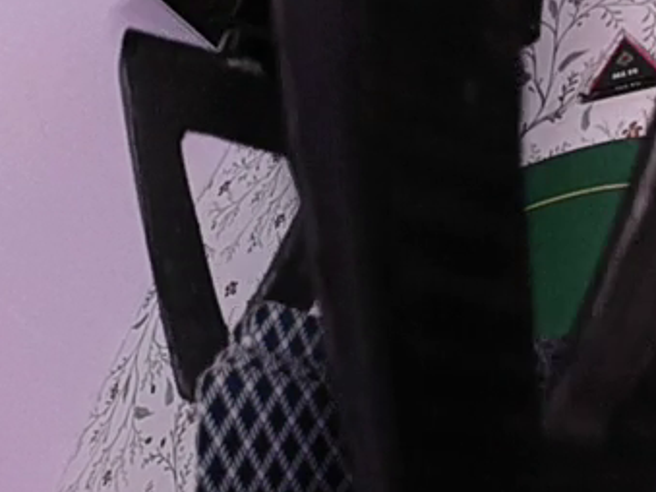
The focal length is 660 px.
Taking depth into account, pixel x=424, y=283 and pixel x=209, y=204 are 26.3 in apart.
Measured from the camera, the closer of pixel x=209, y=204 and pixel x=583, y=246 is pixel x=583, y=246.
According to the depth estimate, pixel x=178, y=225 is 5.3 in from the camera.
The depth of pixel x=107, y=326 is 25.7 in.
